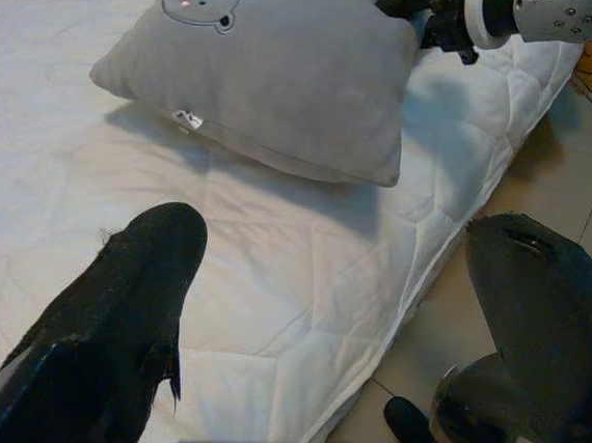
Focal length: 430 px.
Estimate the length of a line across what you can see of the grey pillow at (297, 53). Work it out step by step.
Physical size ≈ 23.4 cm
Opposite edges: (130, 30), (409, 69)
Size in the image = √((409 − 130)² + (69 − 30)²) = 282 px
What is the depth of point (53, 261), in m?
0.327
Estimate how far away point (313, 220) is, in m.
0.373
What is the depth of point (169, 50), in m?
0.339
